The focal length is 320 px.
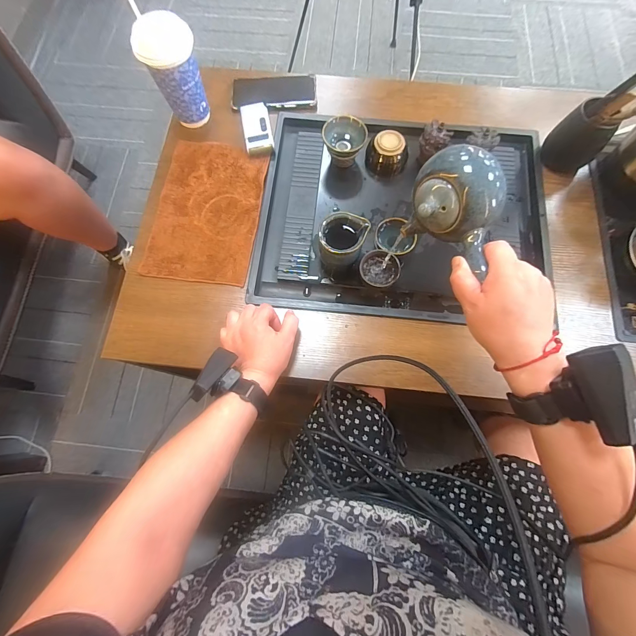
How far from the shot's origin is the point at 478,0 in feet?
4.548

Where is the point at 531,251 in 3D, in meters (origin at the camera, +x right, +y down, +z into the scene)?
(0.352, -0.109, 0.526)

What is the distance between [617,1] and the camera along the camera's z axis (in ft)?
4.397

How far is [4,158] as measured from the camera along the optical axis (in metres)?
0.603

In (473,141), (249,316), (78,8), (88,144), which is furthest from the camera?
(78,8)

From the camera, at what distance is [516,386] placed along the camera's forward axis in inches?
11.25

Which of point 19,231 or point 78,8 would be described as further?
point 78,8

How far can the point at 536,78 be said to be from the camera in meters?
1.273

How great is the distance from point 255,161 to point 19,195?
1.600 ft

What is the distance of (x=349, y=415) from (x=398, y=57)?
148.6 cm

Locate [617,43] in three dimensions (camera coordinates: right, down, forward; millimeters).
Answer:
(1197, -1095, 1276)

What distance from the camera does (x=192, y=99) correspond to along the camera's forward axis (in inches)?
21.46

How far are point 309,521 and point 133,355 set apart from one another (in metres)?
0.340

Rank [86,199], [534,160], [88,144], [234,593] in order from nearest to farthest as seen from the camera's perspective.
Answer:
[234,593], [534,160], [86,199], [88,144]

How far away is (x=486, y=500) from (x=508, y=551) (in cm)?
6.5

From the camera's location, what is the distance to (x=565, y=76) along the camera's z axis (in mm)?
1267

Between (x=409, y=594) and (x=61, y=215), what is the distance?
36.58 inches

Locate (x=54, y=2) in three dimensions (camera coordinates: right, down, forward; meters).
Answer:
(-1.132, -1.353, 1.371)

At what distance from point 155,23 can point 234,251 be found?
1.120ft

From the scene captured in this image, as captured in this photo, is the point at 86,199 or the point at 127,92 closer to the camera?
the point at 86,199

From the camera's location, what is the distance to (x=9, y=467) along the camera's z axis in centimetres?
78.1

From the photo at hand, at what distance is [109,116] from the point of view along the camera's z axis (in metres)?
1.262

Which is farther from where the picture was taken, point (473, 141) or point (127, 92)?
point (127, 92)
